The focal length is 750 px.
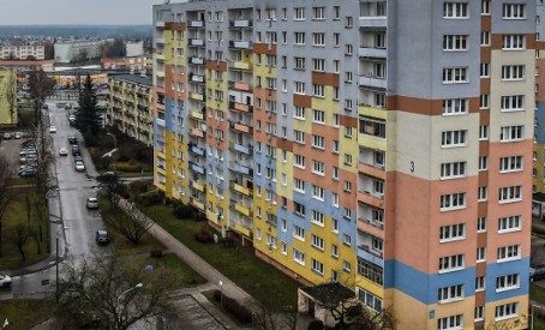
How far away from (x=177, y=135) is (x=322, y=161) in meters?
29.5

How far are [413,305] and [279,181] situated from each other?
17340 millimetres

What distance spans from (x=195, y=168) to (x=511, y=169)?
35646mm

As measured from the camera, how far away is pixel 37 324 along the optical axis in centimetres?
4497

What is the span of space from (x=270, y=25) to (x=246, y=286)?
1885 cm

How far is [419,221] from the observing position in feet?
129

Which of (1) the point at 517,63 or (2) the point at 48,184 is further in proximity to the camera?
(2) the point at 48,184

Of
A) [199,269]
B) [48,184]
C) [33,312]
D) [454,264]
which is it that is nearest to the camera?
[454,264]

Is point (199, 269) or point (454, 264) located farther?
point (199, 269)

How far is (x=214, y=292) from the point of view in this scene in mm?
50644

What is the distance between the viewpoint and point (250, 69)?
5846cm

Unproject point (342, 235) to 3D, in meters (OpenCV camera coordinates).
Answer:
(4.39, 4.42, 46.74)

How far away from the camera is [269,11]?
5484cm

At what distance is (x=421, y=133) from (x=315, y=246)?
1428cm

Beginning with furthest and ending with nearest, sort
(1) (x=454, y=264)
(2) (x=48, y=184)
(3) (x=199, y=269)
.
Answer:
(2) (x=48, y=184), (3) (x=199, y=269), (1) (x=454, y=264)

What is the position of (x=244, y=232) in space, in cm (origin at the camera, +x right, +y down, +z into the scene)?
(-227, 542, 6086)

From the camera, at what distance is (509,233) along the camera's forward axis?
41.5 m

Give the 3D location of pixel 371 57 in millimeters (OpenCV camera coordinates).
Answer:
(5561, -6070, 41699)

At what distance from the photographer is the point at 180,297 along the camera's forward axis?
164 feet

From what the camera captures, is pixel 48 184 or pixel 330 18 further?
pixel 48 184

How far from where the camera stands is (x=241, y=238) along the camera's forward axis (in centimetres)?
6208

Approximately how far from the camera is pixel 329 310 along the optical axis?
4279cm

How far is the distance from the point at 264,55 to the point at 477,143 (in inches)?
829
